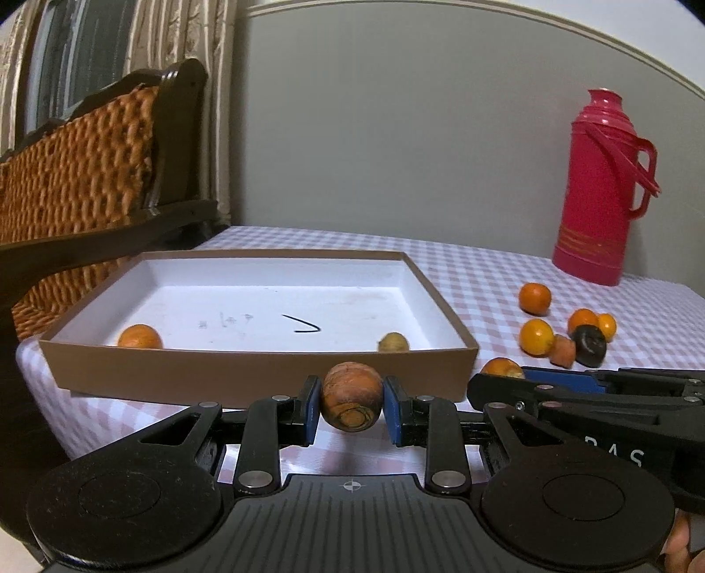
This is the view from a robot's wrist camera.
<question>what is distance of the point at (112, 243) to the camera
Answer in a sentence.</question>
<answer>Its depth is about 38.0 centimetres.</answer>
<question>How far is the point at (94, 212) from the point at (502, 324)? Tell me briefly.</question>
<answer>Just about 77.6 centimetres.</answer>
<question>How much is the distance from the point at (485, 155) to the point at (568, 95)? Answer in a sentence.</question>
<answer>My estimate is 25.2 centimetres.</answer>
